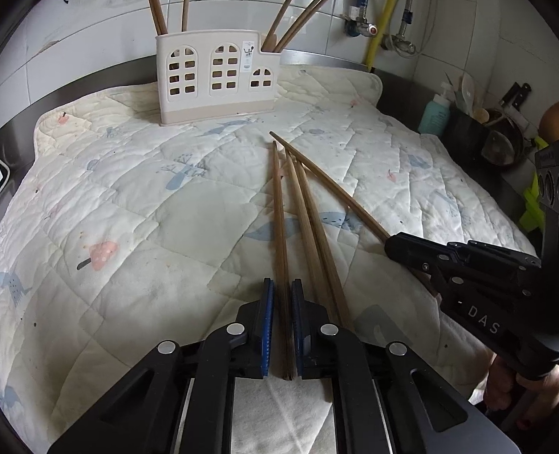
Report the point-to-point distance between the spot at pixel (444,326) and the quilt at pixel (142,220). (Unit: millimeters) -> 232 millimeters
Report the point-to-point distance between the spot at pixel (247,108) and the holder at pixel (217,87). (Unit: millimeters) -> 63 millimeters
Report the point-to-point distance between the spot at pixel (232,130) and the spot at pixel (117,100). (Unit: millimeters) -> 243 millimeters
Report the point-to-point distance between the spot at pixel (160,337) and the spot at pixel (396,289). (Unit: millimeters) -> 147 millimeters
Could you estimate how far the quilt at pixel (142,220) is from the camera? (Unit: millimeters) -> 149 millimeters
